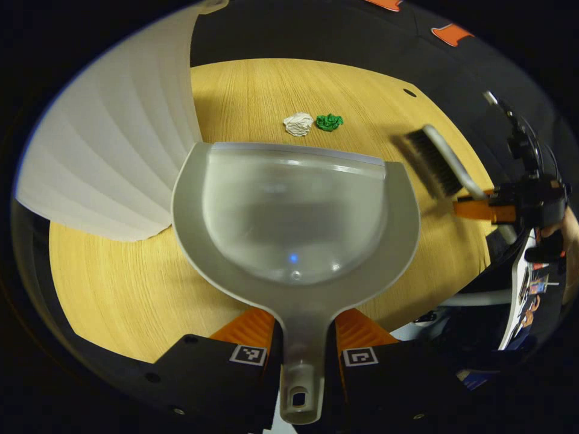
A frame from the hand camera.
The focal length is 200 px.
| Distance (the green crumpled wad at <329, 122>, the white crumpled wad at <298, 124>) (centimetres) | 4.6 |
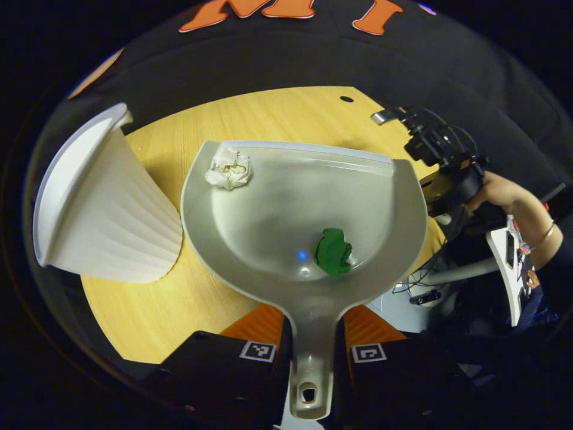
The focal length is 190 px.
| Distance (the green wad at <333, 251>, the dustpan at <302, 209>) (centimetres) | 4.5 |
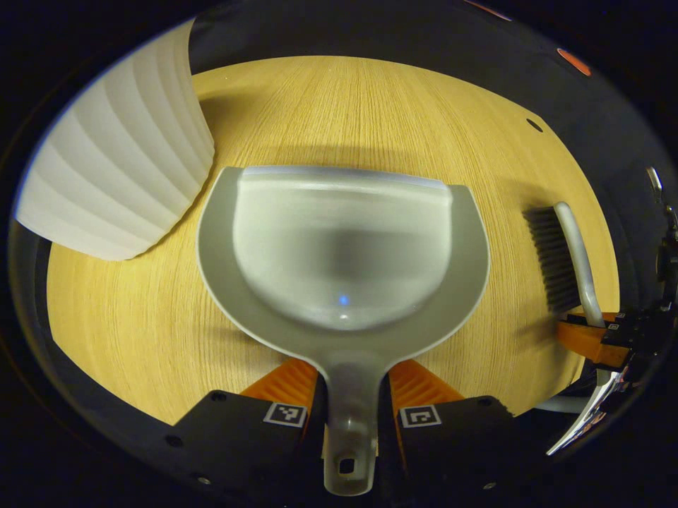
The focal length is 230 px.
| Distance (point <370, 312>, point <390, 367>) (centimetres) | 4.6 |
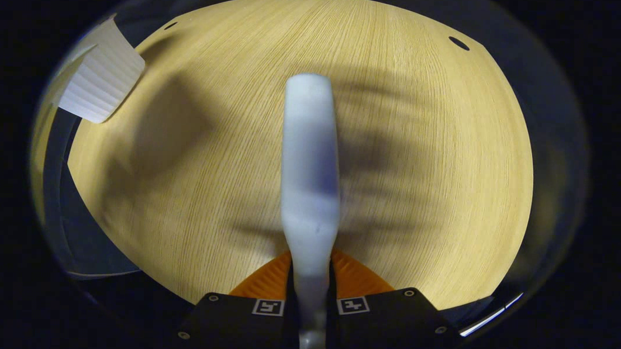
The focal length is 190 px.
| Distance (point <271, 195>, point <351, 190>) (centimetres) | 6.0 |
